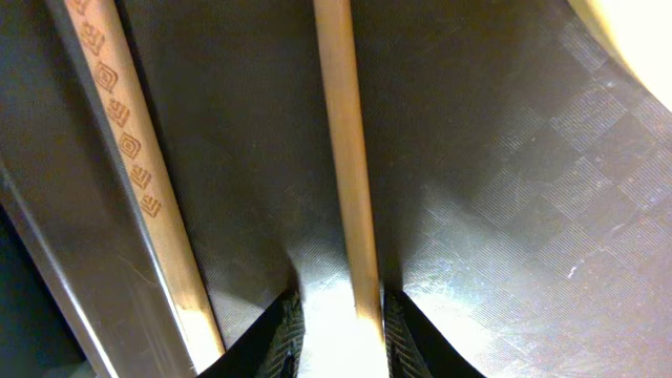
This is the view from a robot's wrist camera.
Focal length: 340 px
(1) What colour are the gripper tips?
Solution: Black
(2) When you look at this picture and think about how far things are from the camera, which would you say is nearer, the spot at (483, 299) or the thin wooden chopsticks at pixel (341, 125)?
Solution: the thin wooden chopsticks at pixel (341, 125)
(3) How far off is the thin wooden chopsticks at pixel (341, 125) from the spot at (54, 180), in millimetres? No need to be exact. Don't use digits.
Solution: seventy millimetres
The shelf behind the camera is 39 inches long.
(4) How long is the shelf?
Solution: 39 inches
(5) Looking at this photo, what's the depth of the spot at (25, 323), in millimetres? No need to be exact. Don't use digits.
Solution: ninety-one millimetres
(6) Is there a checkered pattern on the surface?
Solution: Yes, on the right.
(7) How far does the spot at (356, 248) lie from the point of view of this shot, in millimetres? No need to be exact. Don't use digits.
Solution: eighty-five millimetres
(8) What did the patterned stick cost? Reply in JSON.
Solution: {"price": null, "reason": "can't tell from the photo"}
